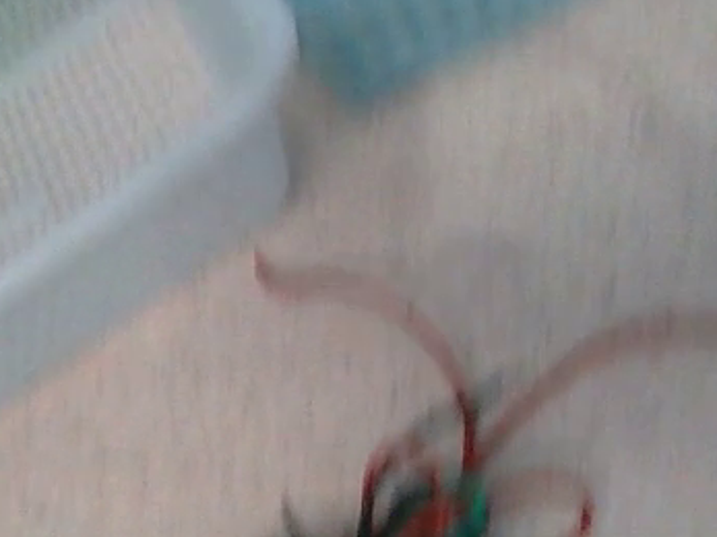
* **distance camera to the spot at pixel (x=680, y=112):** 13.0 inches
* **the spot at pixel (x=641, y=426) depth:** 11.1 inches
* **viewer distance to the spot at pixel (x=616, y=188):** 12.7 inches
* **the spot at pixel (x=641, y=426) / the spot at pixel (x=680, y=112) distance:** 5.0 inches
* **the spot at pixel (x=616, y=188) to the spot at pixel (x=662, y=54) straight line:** 2.5 inches
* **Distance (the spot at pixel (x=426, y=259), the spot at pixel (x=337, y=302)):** 1.6 inches
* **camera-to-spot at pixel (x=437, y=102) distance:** 14.4 inches
